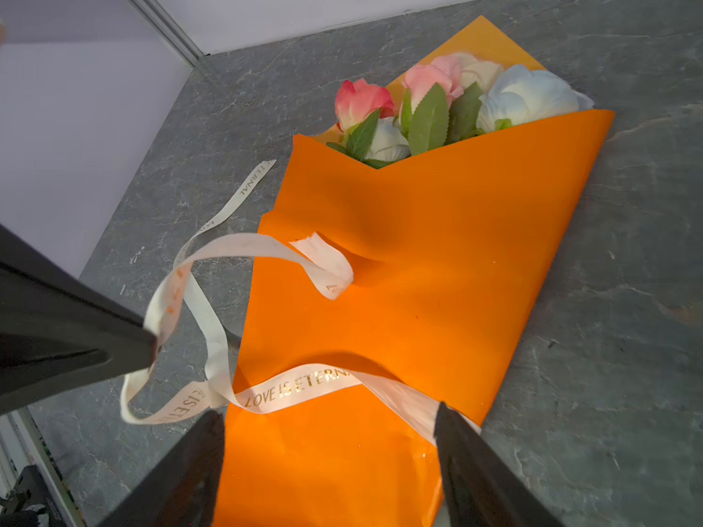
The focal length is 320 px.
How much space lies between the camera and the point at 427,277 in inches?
10.20

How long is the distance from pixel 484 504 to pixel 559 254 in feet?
0.770

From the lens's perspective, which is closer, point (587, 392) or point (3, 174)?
point (587, 392)

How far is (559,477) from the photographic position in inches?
8.64

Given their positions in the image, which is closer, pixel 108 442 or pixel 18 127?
pixel 108 442

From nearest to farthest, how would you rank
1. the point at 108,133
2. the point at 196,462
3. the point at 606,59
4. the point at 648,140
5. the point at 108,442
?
the point at 196,462
the point at 648,140
the point at 606,59
the point at 108,442
the point at 108,133

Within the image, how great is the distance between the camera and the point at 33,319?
0.101 m

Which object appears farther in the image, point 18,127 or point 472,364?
point 18,127

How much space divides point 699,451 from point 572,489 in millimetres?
69

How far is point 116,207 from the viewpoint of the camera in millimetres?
609

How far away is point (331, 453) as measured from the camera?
0.250m

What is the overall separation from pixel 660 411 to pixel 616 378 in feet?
0.078

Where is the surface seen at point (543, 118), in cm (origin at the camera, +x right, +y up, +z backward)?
(14.1, 10.2, -24.3)

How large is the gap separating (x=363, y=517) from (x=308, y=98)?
0.457 metres

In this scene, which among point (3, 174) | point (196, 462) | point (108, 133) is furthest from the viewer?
point (108, 133)

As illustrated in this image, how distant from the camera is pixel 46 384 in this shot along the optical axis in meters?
0.116

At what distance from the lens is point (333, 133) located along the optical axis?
0.406 meters

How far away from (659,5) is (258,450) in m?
0.500

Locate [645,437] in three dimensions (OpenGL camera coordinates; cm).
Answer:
(17.5, -9.7, -20.9)

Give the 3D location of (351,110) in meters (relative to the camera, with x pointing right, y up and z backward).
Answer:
(-0.001, 0.150, -0.324)

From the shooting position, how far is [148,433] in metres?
0.374

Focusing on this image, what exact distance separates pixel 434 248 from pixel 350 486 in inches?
6.95

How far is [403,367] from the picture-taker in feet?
0.824
